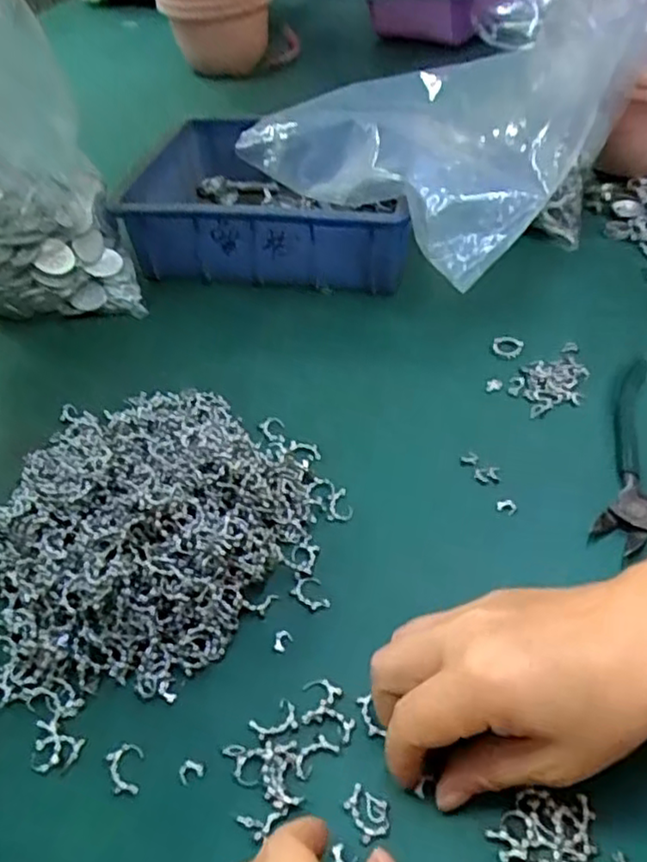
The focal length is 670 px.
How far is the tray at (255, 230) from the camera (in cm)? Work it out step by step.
Opposite edges: (112, 207), (410, 226)
Real span ≈ 26.0 cm
Apparent span = √((410 - 112)² + (226 - 207)²) = 299 px
Distance = focal length · real span / apparent span = 670 · 26.0 / 299 = 58.3 cm
